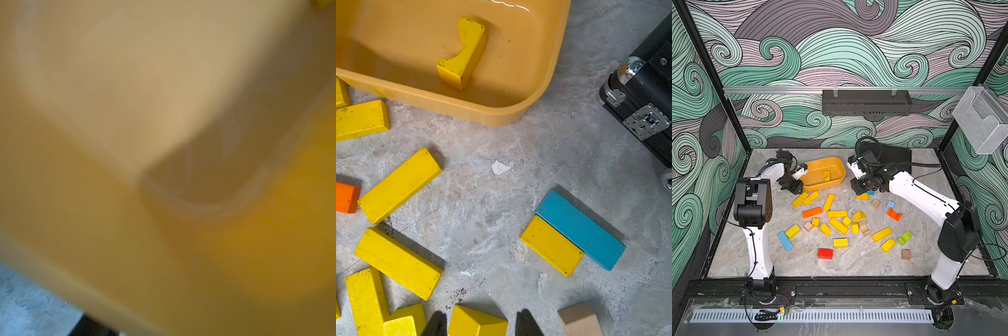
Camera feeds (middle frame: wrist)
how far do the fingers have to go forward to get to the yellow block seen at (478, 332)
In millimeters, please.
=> about 77mm
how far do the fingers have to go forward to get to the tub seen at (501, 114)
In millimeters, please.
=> about 142mm
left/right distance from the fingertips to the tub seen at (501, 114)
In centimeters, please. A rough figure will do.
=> 2cm to the right
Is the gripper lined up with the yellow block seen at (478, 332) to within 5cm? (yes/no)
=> no
